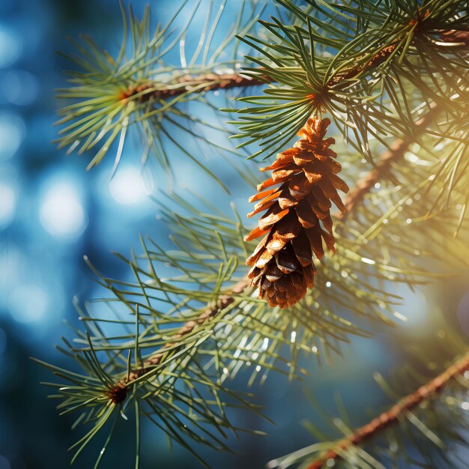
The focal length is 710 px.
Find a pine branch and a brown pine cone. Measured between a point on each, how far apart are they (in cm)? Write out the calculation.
Pine branch: pixel (246, 282), depth ~ 36.4 cm
Brown pine cone: pixel (295, 216), depth ~ 31.1 cm
Difference in the image plane ~ 3.8 cm
Depth difference = 36.4 - 31.1 = 5.3 cm
Total distance = sqrt(difference in the image plane**2 + depth difference**2) = sqrt(3.8**2 + 5.3**2) = 6.5 cm
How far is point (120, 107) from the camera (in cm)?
42.0
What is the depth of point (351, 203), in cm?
39.2
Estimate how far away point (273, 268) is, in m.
0.304
